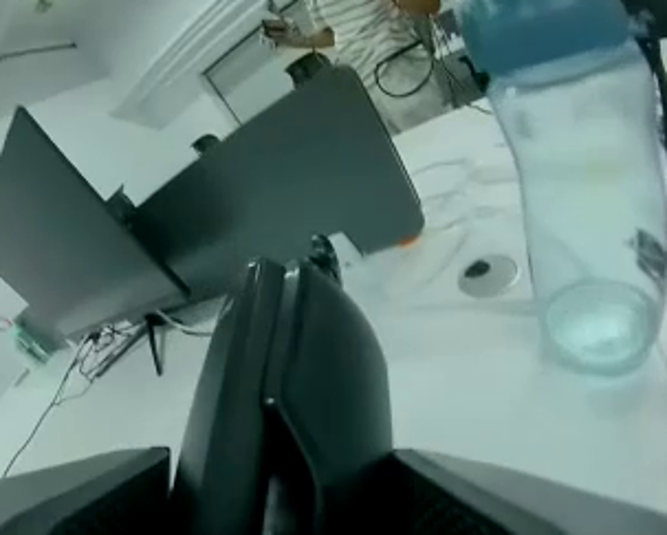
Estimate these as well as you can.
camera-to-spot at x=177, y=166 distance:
374.0 cm
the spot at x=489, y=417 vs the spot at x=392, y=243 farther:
The spot at x=392, y=243
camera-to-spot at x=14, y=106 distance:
219.1 cm
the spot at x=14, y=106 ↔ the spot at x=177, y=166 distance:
194.8 cm
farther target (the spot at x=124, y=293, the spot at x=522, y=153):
The spot at x=124, y=293
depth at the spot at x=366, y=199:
46.8 cm
